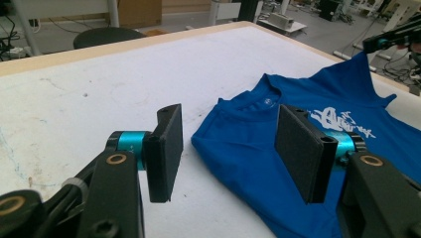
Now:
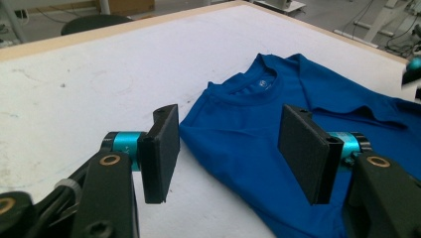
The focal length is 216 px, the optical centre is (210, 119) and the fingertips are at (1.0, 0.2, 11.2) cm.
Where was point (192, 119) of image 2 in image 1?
[204, 131]
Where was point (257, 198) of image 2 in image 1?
[263, 206]
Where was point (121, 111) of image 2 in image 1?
[139, 121]
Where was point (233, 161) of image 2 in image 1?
[242, 171]
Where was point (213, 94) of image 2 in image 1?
[223, 109]
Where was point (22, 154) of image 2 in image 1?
[51, 155]
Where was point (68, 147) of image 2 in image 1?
[92, 151]
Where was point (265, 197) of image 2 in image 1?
[270, 205]
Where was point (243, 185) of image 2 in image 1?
[251, 193]
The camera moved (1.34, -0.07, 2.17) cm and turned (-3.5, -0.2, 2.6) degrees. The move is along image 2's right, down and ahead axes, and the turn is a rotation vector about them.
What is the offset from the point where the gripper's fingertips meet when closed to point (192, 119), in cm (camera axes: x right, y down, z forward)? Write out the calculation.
Same point in image 1: (204, 131)
Lens distortion: small
With the camera's turn undone = (204, 131) rotated by (3.5, 0.2, -2.6) degrees = (205, 118)
Parallax in x = 205 - 192 = 13 px
Pixels from centre = 205 - 210 = -5 px
Depth = (focal length × move right - pixels from centre × move ahead) / parallax = (216 × 1.34 - (-5) × 2.17) / 13 = (289.44 - (-10.85)) / 13 = 300.29 / 13 = 23.1 cm
Right of the camera = (x - centre x) × depth / focal length = (192 - 210) × 23.1 / 216 = -1.9 cm
Down from the camera = (y - centre y) × depth / focal length = (119 - 119) × 23.1 / 216 = 0.0 cm
Offset = (right, down, depth) - fingertips = (-1.9, 0.0, 23.1) - (1.0, 0.2, 11.2) = (-2.9, -0.2, 11.9) cm
Between the fingers? no
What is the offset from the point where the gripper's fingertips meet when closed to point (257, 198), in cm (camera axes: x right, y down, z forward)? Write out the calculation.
Same point in image 1: (263, 206)
Lens distortion: small
With the camera's turn undone = (263, 206) rotated by (3.5, 0.2, -2.6) degrees = (266, 189)
Parallax in x = 266 - 257 = 9 px, too small to triangulate
Depth ≈ 17.4 cm
Right of the camera = (x - centre x) × depth / focal length = (257 - 210) × 17.4 / 216 = 3.8 cm
Down from the camera = (y - centre y) × depth / focal length = (198 - 119) × 17.4 / 216 = 6.4 cm
Offset = (right, down, depth) - fingertips = (3.8, 6.4, 17.4) - (1.0, 0.2, 11.2) = (2.8, 6.2, 6.2) cm
Between the fingers? no
